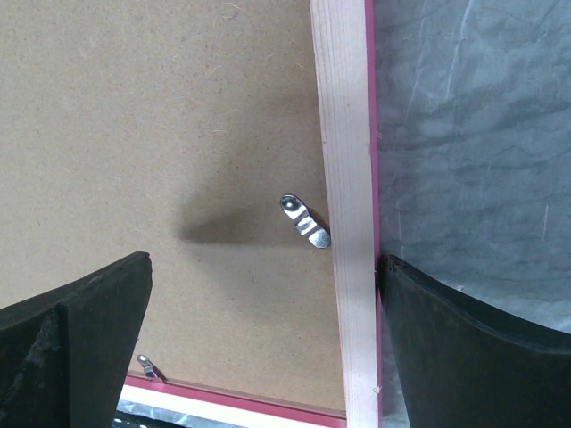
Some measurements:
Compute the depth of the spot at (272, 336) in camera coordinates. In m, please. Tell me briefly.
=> Relative to the camera, the spot at (272, 336) sits at a depth of 0.182 metres.
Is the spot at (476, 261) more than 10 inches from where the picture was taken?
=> No.
